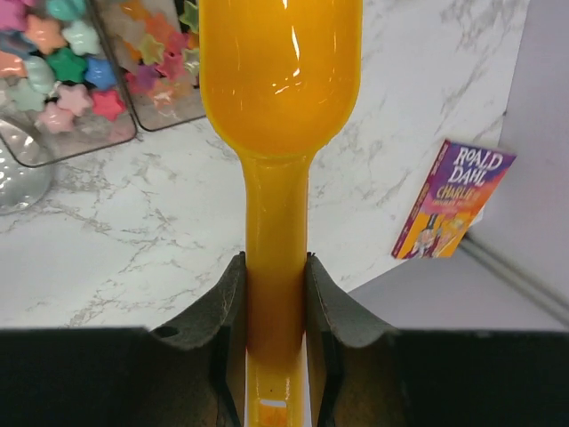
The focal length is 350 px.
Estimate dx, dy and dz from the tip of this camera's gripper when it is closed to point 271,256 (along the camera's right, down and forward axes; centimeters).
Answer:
(-0.2, -0.6, -2.4)

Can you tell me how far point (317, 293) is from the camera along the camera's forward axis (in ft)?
0.322

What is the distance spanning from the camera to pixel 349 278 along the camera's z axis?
547mm

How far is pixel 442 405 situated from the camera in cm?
3.0

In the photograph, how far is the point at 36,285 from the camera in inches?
13.13

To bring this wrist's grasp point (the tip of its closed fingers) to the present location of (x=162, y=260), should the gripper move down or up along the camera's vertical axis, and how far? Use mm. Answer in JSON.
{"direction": "down", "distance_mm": 29}

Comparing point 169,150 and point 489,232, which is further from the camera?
point 489,232

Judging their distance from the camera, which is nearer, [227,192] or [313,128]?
[313,128]

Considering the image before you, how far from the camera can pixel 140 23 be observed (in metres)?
0.250

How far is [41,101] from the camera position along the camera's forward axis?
247 millimetres

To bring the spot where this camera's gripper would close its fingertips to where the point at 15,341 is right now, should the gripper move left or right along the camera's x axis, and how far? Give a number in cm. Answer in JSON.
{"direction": "left", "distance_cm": 2.4}

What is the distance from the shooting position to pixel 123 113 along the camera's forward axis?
0.929ft

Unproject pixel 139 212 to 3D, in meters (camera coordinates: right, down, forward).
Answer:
(-0.141, -0.002, 0.340)

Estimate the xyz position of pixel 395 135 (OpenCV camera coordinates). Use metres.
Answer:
(0.139, -0.098, 0.431)

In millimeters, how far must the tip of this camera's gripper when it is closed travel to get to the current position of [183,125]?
214

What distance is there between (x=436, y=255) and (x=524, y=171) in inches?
7.24

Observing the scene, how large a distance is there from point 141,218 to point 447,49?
38.7 cm

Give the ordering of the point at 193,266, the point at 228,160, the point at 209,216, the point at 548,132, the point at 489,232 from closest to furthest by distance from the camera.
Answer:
the point at 228,160 < the point at 209,216 < the point at 193,266 < the point at 548,132 < the point at 489,232

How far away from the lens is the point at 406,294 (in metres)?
0.613

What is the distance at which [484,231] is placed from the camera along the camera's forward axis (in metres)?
0.633

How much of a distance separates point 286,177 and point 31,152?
24.5 centimetres

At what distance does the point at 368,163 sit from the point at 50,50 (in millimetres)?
337

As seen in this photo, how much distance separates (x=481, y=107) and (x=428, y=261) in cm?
29.6

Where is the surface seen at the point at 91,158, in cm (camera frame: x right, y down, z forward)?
(-16.5, -4.8, 29.6)

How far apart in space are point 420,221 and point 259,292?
45.6cm

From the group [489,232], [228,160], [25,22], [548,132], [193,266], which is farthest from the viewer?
[489,232]
